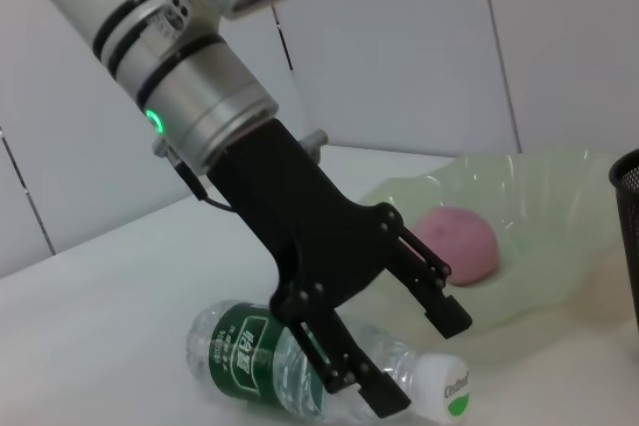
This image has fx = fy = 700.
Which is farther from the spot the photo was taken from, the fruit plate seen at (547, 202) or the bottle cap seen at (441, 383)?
fruit plate
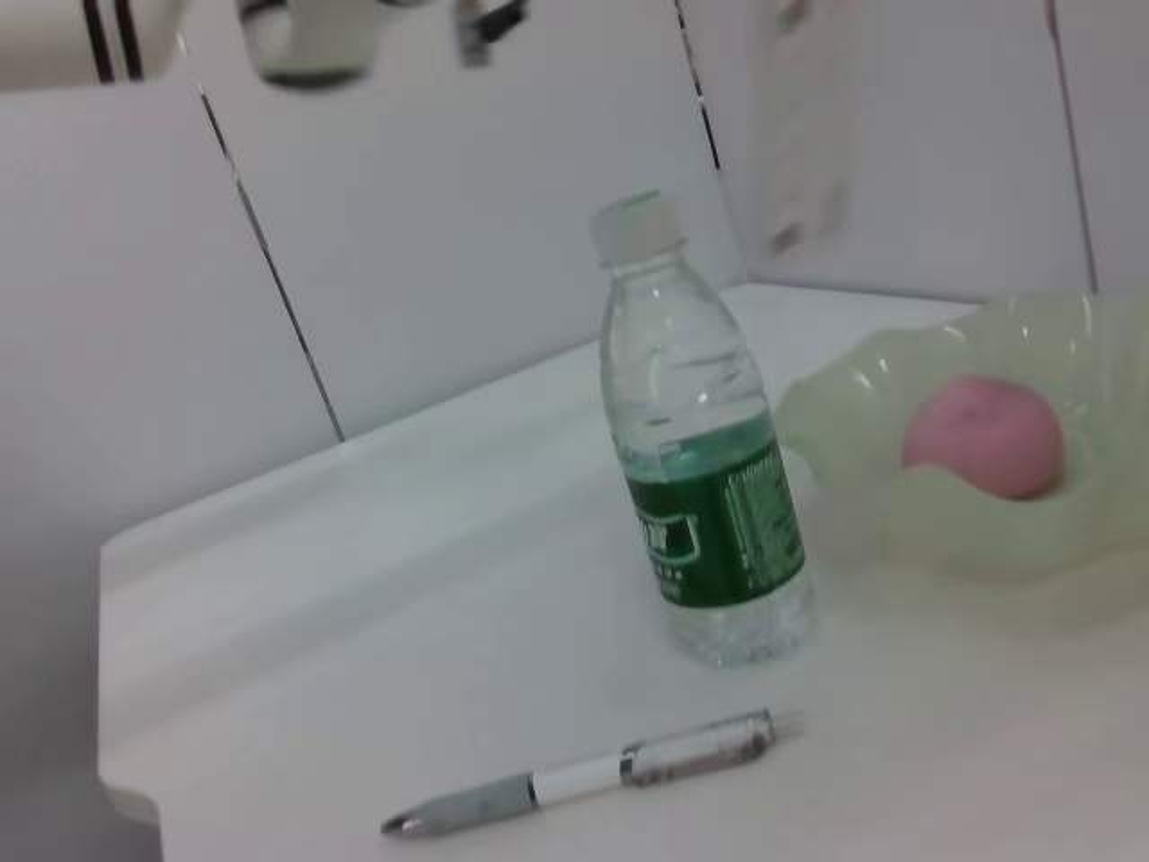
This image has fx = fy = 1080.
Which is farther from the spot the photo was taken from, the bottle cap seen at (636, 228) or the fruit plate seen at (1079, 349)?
fruit plate
